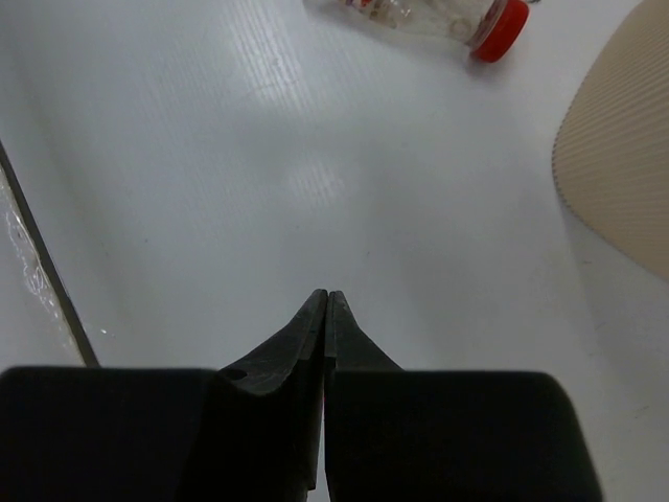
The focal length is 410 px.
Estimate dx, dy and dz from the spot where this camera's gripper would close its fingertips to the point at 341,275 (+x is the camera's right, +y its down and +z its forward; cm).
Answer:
(0.4, 0.0, 13.3)

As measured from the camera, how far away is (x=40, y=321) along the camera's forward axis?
10.44 inches

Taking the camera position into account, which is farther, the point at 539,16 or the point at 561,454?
the point at 539,16

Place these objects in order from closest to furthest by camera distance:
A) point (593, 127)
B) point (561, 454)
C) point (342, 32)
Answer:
point (561, 454) < point (593, 127) < point (342, 32)

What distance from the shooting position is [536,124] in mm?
294

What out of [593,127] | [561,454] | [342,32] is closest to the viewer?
[561,454]

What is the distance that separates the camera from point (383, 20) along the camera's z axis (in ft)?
0.912

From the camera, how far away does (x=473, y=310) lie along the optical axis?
28.9cm

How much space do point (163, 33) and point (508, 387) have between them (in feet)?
1.045

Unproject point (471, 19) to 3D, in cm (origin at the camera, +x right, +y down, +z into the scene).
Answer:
(8.3, -14.9, 26.4)

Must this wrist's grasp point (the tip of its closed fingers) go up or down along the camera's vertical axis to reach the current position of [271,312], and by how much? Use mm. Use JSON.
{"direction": "down", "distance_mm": 24}

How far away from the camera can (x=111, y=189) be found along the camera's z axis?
27.2 centimetres

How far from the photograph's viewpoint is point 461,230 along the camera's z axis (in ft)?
0.948

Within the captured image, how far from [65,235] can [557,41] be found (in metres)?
0.370

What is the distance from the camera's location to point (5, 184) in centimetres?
26.6

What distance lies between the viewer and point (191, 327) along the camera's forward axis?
275 millimetres

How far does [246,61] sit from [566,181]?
235 millimetres

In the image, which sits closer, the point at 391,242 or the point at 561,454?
the point at 561,454

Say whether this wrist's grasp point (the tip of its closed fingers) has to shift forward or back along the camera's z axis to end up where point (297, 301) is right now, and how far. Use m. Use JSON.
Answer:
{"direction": "forward", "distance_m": 0.131}

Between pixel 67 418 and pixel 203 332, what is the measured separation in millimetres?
259

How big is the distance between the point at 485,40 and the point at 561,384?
24.4cm

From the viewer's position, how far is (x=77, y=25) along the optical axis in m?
0.271

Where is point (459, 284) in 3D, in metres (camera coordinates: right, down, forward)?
(0.081, 0.026, 0.289)

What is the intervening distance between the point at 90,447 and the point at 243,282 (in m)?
0.253

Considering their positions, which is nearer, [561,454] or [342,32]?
[561,454]

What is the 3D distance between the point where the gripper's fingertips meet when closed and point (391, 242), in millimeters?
144

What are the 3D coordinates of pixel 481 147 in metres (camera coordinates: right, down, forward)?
(0.098, -0.071, 0.291)
